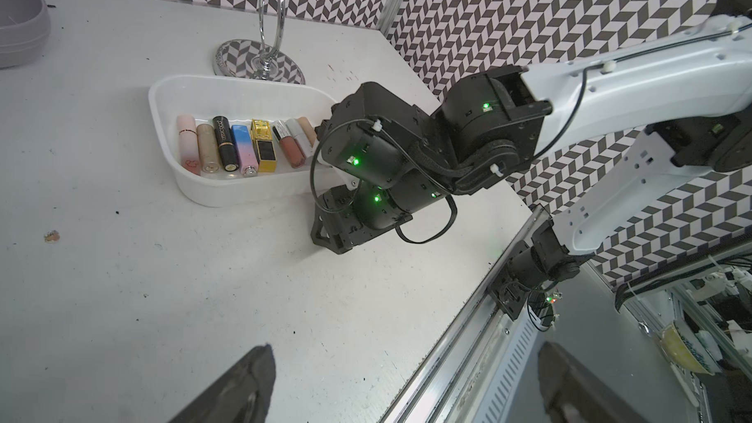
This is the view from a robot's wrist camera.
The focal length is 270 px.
[INFO] remaining TCP advance to the storage box @ <229, 189>: 23.1 centimeters
[INFO] lateral correction for the storage box @ <229, 189>: Left
